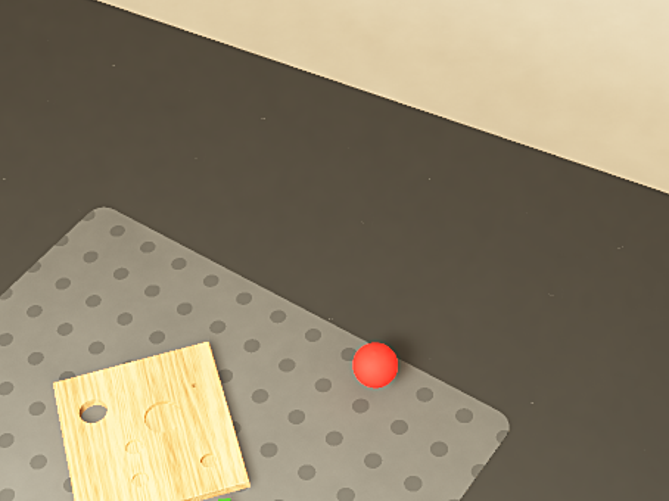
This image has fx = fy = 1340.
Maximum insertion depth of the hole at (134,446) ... 0.3 cm
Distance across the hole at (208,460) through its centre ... 1.4 cm
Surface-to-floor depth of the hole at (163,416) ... 0.5 cm
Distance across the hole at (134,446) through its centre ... 1.5 cm
